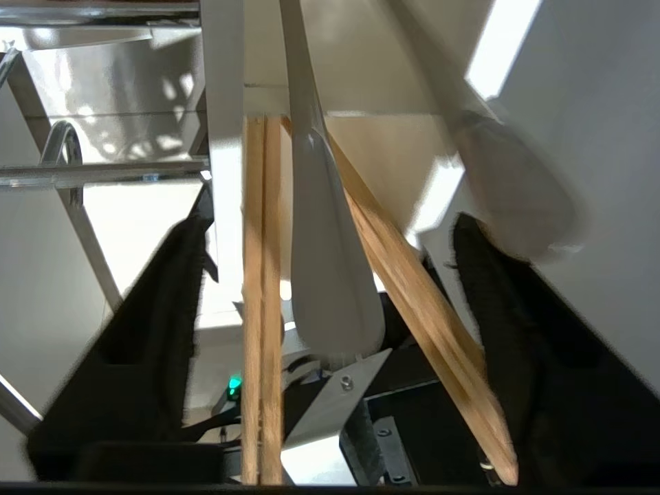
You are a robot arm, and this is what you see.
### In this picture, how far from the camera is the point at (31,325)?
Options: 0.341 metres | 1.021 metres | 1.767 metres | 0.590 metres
0.590 metres

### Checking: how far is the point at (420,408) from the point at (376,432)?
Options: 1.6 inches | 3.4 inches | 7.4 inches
1.6 inches

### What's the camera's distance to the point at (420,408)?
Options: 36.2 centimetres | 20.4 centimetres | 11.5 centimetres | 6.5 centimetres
36.2 centimetres

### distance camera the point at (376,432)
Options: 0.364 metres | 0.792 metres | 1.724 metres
0.364 metres

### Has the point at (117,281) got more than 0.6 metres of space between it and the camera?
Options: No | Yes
Yes

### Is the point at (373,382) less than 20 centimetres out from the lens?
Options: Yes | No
No

